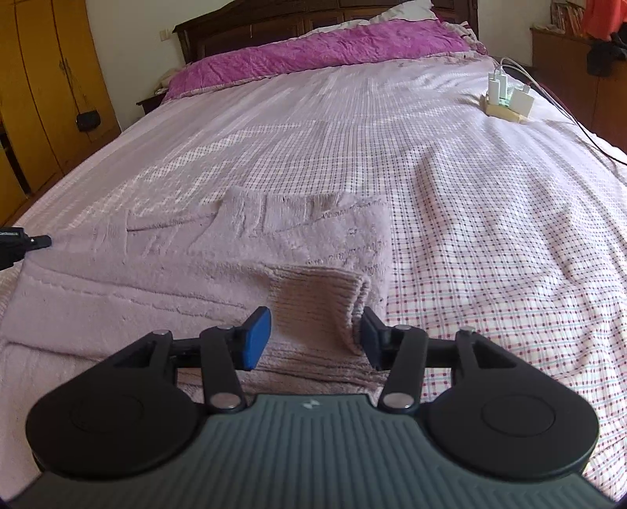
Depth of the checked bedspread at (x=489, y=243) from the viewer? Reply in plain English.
I'd say 22.4 cm.

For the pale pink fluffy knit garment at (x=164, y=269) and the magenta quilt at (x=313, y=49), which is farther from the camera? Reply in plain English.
The farther one is the magenta quilt.

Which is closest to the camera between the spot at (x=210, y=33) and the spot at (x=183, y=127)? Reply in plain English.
The closer one is the spot at (x=183, y=127).

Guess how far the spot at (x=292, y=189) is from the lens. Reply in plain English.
It's about 34.5 cm away.

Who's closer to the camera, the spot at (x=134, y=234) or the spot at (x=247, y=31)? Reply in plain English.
I'd say the spot at (x=134, y=234).

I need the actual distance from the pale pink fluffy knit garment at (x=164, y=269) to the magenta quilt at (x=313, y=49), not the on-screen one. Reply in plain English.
roughly 140.4 cm

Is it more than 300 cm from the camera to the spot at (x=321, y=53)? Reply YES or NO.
NO

